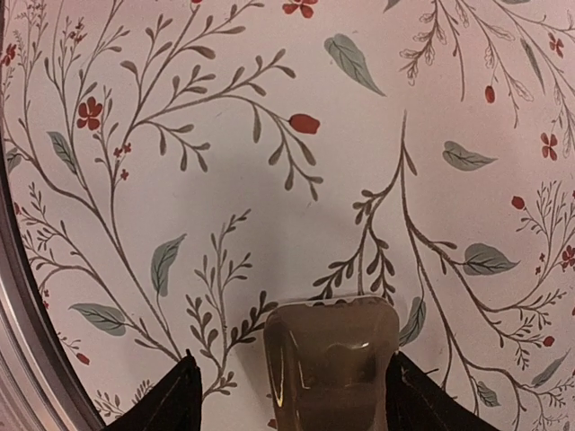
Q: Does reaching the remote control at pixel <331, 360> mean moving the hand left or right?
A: Right
